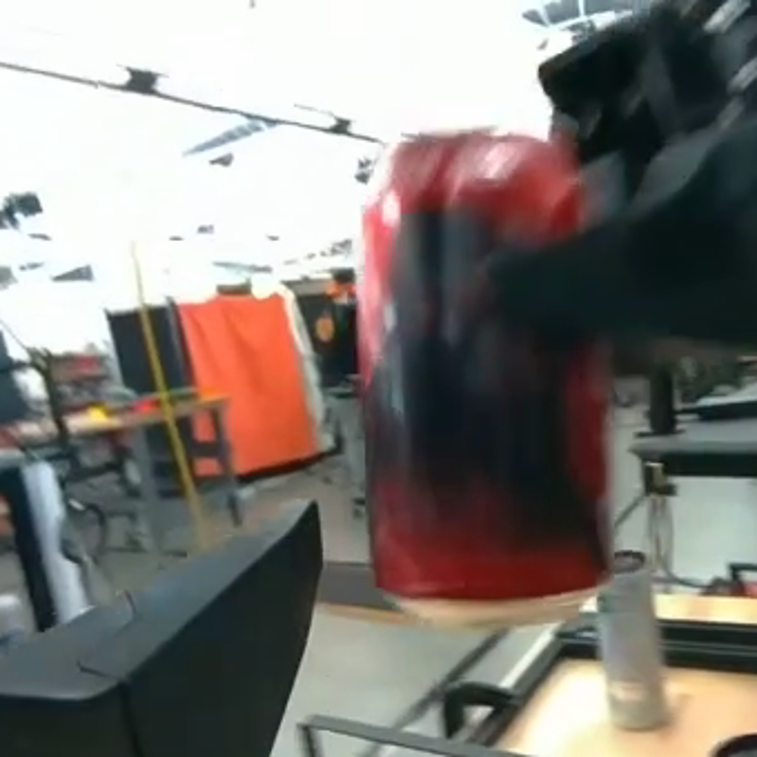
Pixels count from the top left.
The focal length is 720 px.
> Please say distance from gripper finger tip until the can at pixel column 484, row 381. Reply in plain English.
Straight-line range from the fingertips to the can at pixel column 484, row 381: 2.8 in.
